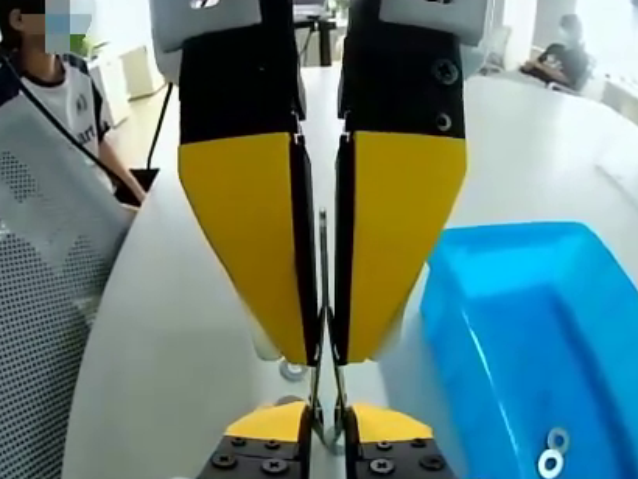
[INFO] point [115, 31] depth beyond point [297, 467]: 2836 millimetres.
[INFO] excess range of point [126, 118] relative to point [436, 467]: 2741 millimetres.
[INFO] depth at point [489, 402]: 100 millimetres.
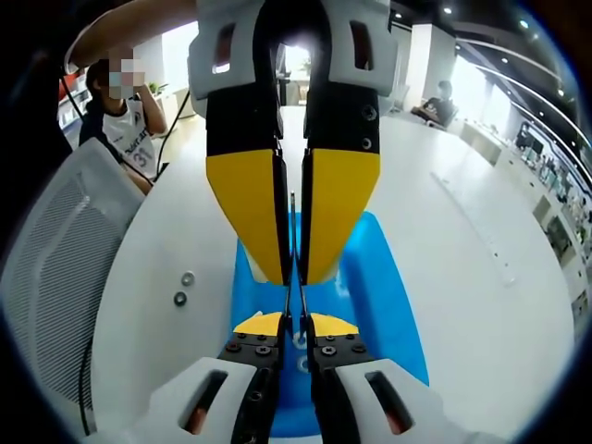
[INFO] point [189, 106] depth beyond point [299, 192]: 2639 millimetres.
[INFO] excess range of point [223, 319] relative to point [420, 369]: 70 millimetres.
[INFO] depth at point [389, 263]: 140 millimetres.
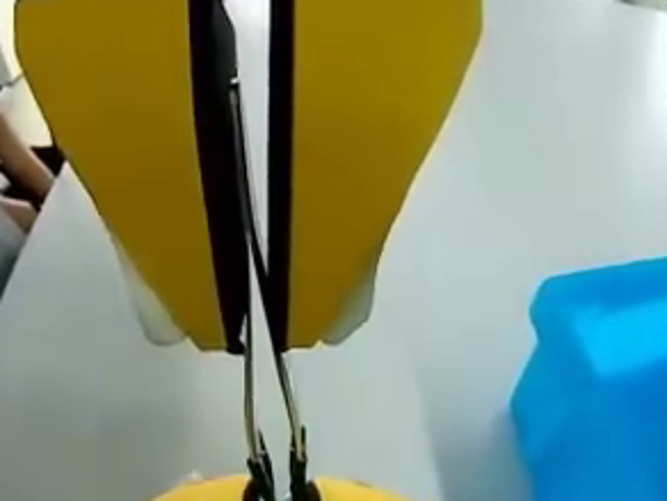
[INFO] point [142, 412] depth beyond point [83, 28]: 109 millimetres.
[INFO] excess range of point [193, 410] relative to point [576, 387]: 48 millimetres.
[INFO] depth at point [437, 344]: 172 millimetres.
